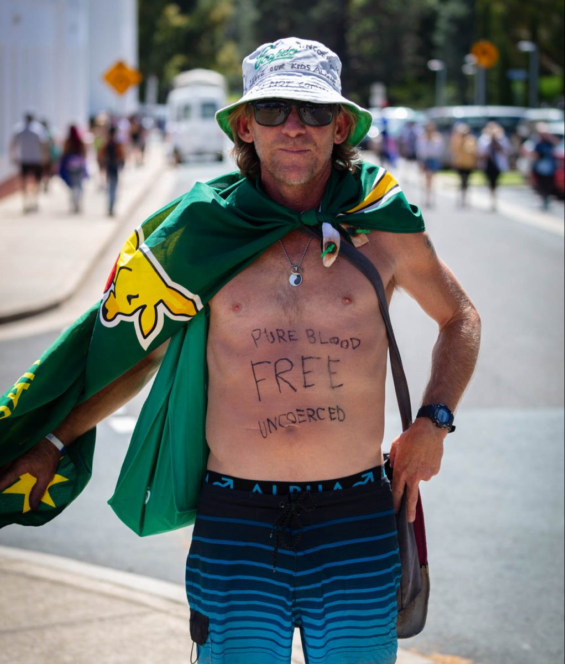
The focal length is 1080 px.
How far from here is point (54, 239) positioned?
17.8 metres

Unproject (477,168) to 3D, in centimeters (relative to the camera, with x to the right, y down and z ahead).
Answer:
(630, -528, 3488)

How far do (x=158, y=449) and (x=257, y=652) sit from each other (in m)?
0.62

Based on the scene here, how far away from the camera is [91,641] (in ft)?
13.9

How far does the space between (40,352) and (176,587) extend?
5.38 metres

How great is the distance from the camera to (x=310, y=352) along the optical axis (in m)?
2.81

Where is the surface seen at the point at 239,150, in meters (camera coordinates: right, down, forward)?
(-0.12, -0.52, 3.08)

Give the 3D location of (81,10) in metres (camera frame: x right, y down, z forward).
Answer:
(-7.68, -12.26, 41.25)

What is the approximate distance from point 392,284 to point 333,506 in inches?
25.3

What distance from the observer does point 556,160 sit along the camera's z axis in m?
23.0

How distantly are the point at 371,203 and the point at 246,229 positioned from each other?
352mm

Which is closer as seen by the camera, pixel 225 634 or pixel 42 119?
pixel 225 634

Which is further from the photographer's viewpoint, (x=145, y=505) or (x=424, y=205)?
(x=424, y=205)

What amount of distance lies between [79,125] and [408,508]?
136 feet

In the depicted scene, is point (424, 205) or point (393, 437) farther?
point (424, 205)

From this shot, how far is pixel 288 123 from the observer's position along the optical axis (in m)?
2.82

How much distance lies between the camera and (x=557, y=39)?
3262cm

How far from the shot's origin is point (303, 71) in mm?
2869

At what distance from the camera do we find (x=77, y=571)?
505 cm

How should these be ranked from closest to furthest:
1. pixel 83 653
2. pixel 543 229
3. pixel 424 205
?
1. pixel 83 653
2. pixel 543 229
3. pixel 424 205

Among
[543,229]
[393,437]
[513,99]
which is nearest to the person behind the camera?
[393,437]

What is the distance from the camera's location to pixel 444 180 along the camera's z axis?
3409 centimetres

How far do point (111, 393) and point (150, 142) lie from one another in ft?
209
